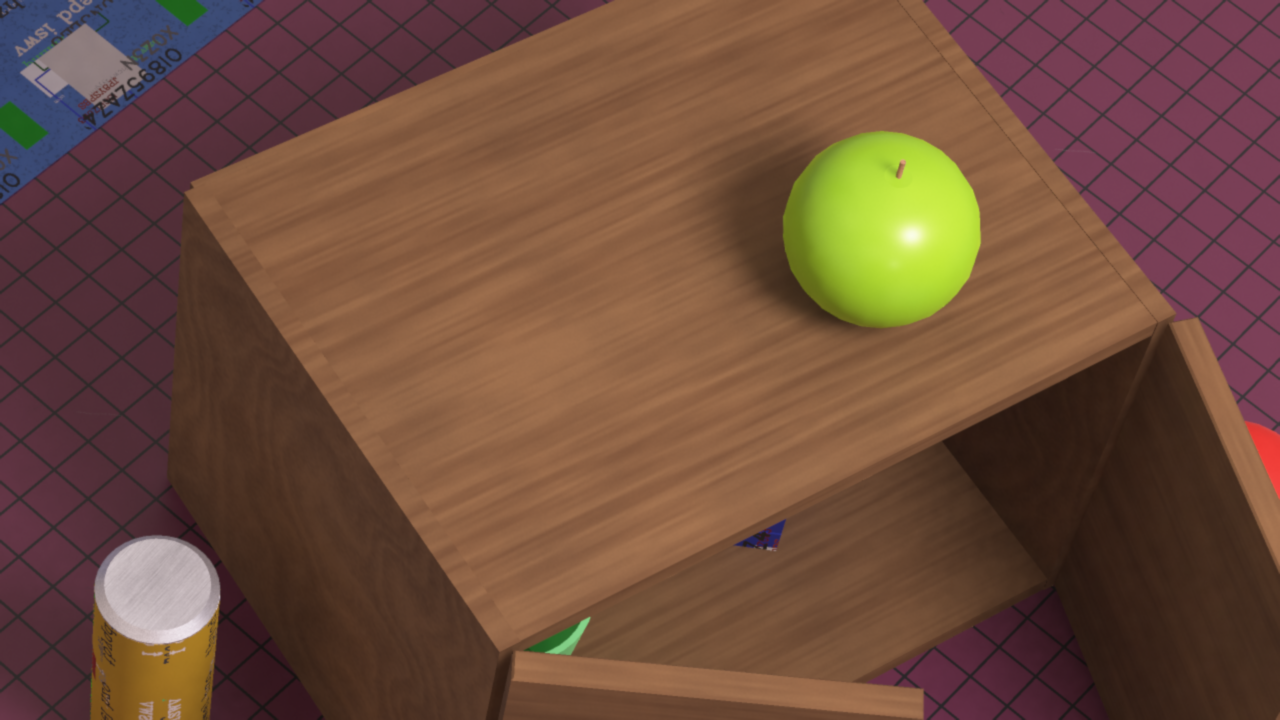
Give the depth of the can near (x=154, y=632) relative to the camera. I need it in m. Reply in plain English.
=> The distance from the camera to the can near (x=154, y=632) is 1.66 meters.
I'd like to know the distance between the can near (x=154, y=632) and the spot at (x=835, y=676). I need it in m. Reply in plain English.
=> The distance separating the can near (x=154, y=632) and the spot at (x=835, y=676) is roughly 0.34 meters.
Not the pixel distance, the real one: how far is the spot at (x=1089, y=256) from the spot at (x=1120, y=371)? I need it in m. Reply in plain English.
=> The 3D distance between the spot at (x=1089, y=256) and the spot at (x=1120, y=371) comes to 0.06 meters.
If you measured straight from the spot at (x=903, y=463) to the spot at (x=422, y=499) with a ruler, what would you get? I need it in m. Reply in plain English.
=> From the spot at (x=903, y=463) to the spot at (x=422, y=499) it is 0.37 meters.
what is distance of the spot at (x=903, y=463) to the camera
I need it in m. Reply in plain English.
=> From the look of it, the spot at (x=903, y=463) is 1.91 meters from the camera.
